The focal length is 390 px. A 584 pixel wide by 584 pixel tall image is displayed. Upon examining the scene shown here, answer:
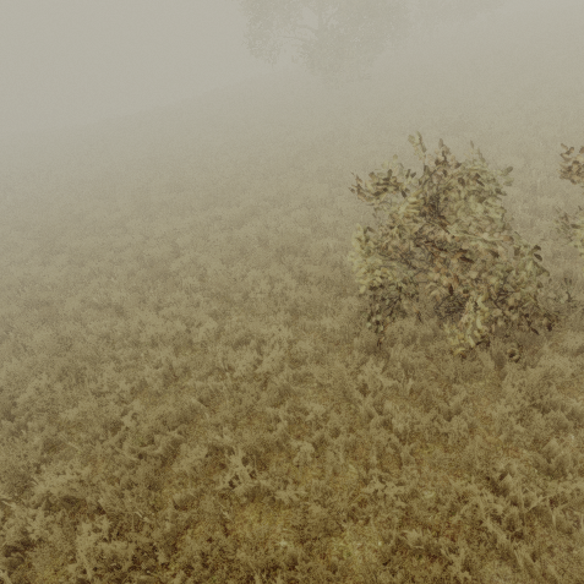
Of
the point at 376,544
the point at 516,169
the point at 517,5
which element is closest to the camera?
the point at 376,544

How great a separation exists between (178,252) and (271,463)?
7.62 metres

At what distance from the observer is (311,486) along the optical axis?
4.48m

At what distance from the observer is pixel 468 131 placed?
13.0 m

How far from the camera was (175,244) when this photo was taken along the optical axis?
11.5 meters

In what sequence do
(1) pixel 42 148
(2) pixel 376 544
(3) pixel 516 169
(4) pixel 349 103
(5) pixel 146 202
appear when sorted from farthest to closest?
1. (1) pixel 42 148
2. (4) pixel 349 103
3. (5) pixel 146 202
4. (3) pixel 516 169
5. (2) pixel 376 544

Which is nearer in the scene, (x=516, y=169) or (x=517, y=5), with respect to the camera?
(x=516, y=169)

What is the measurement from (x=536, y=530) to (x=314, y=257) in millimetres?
6031

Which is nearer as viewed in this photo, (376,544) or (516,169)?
(376,544)

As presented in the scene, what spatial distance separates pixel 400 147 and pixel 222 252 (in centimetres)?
855

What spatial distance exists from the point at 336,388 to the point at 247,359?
1.52 metres

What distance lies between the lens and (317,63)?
21.8 m

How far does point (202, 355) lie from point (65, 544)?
10.5 ft

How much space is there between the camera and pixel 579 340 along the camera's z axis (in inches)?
213

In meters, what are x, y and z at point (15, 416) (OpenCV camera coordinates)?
(-4.98, 2.26, 7.12)

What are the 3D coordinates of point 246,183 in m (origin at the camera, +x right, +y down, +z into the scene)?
(-1.65, -3.97, 14.50)

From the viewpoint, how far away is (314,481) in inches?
185

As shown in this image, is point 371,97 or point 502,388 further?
point 371,97

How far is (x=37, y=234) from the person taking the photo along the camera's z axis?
48.7 feet

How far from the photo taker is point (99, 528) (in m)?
4.52

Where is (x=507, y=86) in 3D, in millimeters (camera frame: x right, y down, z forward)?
(9244, -8785, 16814)

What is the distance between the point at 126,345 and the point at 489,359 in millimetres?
6704

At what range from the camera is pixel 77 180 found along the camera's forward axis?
21.3 meters
